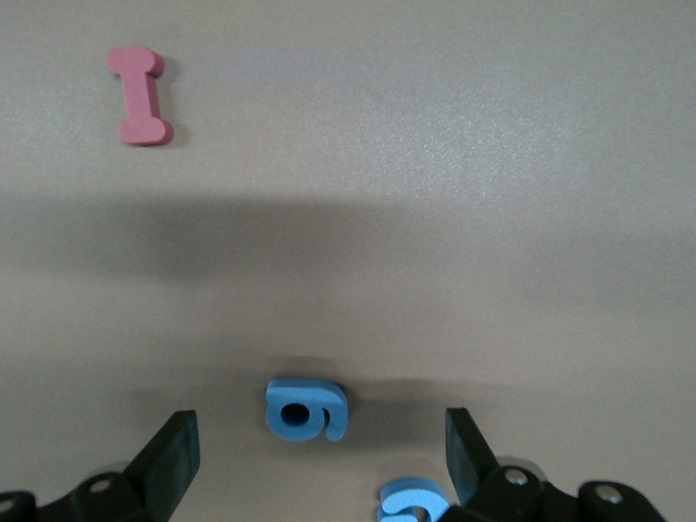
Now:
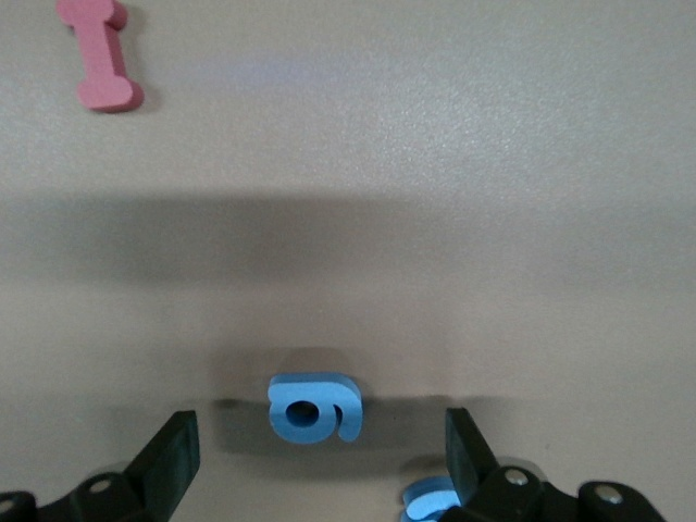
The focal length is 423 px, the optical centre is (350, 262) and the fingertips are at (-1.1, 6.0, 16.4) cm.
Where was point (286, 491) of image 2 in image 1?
[276, 483]
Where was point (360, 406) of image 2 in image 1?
[346, 410]
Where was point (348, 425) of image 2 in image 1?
[334, 427]
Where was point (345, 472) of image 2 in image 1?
[329, 468]
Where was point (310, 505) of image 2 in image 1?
[297, 496]
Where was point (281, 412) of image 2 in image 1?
[276, 413]
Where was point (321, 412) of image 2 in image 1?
[312, 414]
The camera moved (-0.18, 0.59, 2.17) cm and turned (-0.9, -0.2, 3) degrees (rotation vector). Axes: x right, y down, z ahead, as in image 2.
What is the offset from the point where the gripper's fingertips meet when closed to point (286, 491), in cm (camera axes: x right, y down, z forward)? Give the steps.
Match in image 1: (276, 483)
Lens distortion: small
Corrected for the turn = (276, 483) rotated by (0.9, 0.2, -3) degrees = (290, 478)
Shift in y = 478 − 491 = -13 px
Pixels from centre = 478 − 262 = 216 px
Depth = (focal length × move down − pixels from centre × move ahead) / shift = (423 × 0.59 − 216 × 2.17) / (-13) = (249.57 − 468.72) / (-13) = -219.15 / (-13) = 16.9 cm
Right of the camera = (x − centre x) × depth / focal length = (286 − 350) × 16.9 / 423 = -2.6 cm
Down from the camera = (y − centre y) × depth / focal length = (491 − 262) × 16.9 / 423 = 9.1 cm
Offset = (right, down, depth) − fingertips = (-2.6, 9.1, 16.9) − (-1.1, 6.0, 16.4) = (-1.5, 3.1, 0.5) cm
Between the fingers? no
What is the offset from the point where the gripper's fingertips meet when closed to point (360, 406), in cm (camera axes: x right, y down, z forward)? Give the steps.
Match in image 1: (346, 410)
Lens distortion: small
Corrected for the turn = (346, 410) rotated by (0.9, 0.2, -3) degrees = (355, 403)
Shift in x = 355 − 360 = -5 px, too small to triangulate
Depth ≈ 14.4 cm
Right of the camera = (x − centre x) × depth / focal length = (360 − 350) × 14.4 / 423 = 0.3 cm
Down from the camera = (y − centre y) × depth / focal length = (406 − 262) × 14.4 / 423 = 4.9 cm
Offset = (right, down, depth) − fingertips = (0.3, 4.9, 14.4) − (-1.1, 6.0, 16.4) = (1.4, -1.1, -2.0) cm
Between the fingers? maybe
